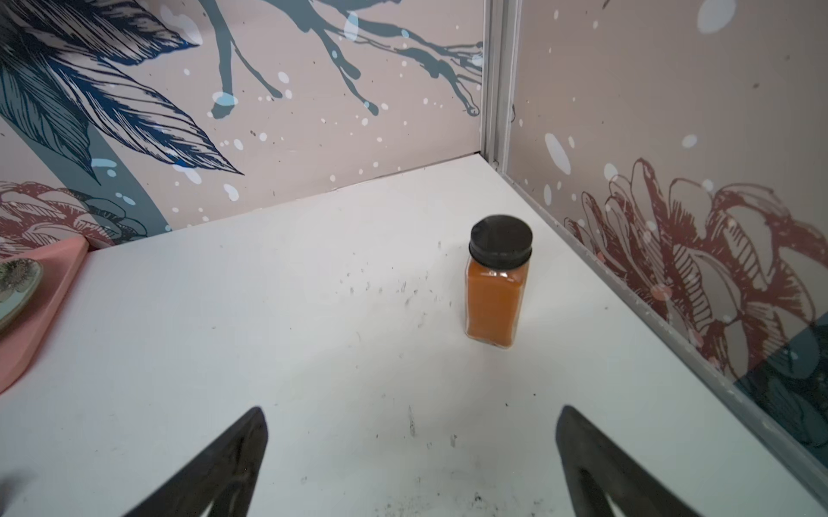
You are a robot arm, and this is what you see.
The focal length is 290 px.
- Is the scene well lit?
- Yes, the light is soft and bright enough to see the table clearly.
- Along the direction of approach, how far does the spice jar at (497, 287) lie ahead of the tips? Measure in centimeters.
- About 11.4 centimeters, forward only.
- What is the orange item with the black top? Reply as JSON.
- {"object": "spice jar"}
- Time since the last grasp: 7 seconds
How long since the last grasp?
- 7 seconds
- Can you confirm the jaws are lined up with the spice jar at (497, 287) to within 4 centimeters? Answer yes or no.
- no
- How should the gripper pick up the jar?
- Grip it gently around its sides and keep it upright.
